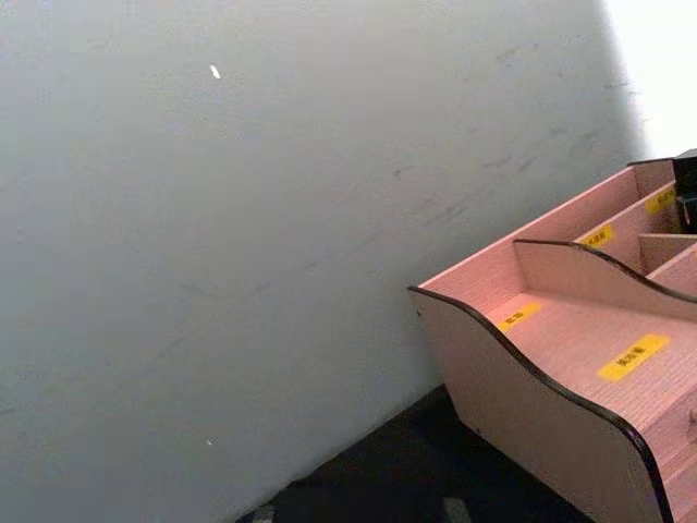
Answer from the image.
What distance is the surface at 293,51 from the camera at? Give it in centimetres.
Maybe 40.5 cm.
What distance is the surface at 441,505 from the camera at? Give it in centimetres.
Maybe 39.1 cm.
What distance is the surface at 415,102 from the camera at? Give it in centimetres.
Maybe 45.5 cm.
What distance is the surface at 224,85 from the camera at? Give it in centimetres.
Maybe 38.9 cm.
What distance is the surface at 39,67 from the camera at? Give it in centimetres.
Maybe 34.1 cm.
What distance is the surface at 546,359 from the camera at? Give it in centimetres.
Maybe 37.0 cm.
